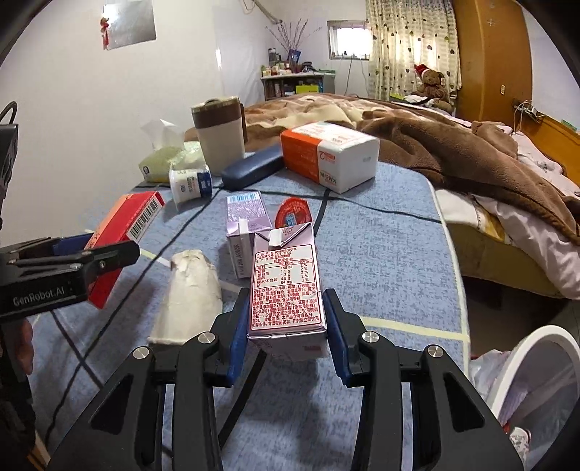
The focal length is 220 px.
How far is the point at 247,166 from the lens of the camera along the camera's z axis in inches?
13.22

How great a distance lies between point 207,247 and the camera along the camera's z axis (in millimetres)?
234

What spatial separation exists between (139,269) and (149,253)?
0.026m

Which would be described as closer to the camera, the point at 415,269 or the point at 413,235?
the point at 415,269

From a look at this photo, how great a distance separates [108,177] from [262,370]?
1.367 metres

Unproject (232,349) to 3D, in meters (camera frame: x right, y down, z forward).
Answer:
(-0.019, 0.040, 0.072)

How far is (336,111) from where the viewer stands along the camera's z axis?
0.658m

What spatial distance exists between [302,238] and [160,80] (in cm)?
160.1

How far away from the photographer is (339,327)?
8.4cm

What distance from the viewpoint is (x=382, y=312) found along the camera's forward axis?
0.157m

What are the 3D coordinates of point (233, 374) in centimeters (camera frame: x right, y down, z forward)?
(-1.8, 4.8, 6.8)

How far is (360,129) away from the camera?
0.654 m

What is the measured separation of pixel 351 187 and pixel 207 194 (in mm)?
207

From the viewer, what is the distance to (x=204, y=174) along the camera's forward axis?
28.9cm

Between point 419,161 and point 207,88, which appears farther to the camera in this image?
point 207,88

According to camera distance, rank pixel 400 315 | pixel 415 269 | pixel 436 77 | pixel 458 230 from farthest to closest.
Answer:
pixel 436 77, pixel 458 230, pixel 415 269, pixel 400 315

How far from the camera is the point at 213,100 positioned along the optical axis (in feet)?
1.018

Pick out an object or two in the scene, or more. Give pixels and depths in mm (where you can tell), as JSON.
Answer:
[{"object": "pink milk carton", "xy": [286, 286], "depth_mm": 105}, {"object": "bin", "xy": [536, 366]}]
